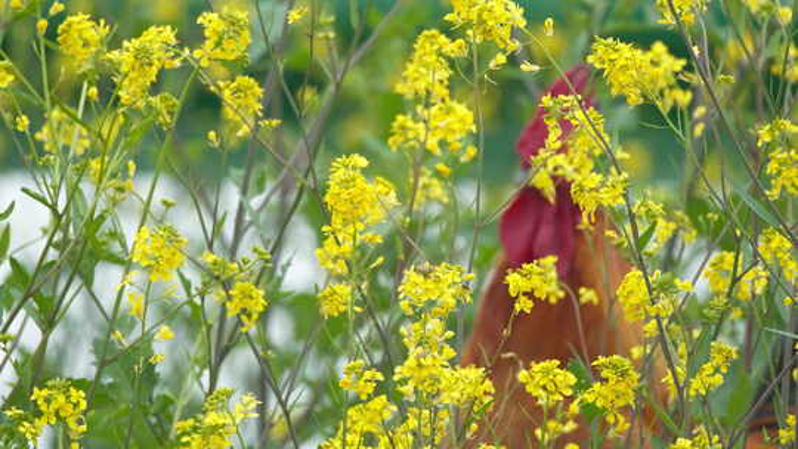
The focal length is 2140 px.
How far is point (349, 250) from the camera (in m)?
1.153
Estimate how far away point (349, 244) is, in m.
1.165
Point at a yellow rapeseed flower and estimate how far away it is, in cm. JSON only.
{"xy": [637, 70], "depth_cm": 113.8}
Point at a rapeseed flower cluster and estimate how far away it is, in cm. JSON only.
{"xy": [432, 99], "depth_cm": 123.6}
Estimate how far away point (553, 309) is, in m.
1.367
